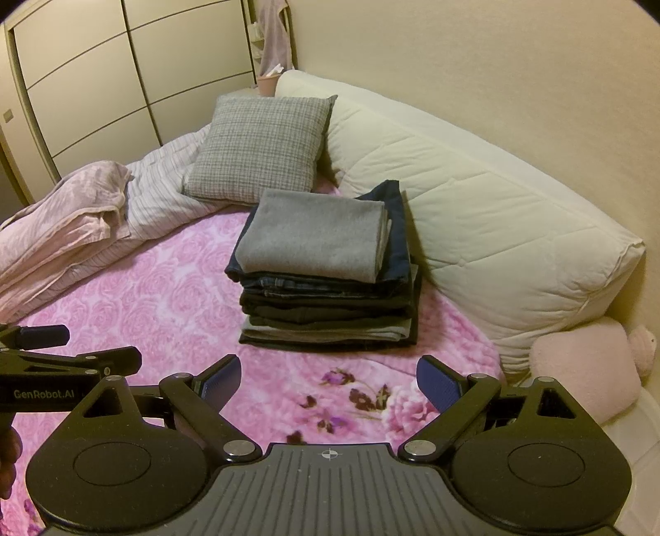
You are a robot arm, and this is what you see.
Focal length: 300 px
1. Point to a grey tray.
Grey tray not found
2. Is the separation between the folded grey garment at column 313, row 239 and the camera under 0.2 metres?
Nope
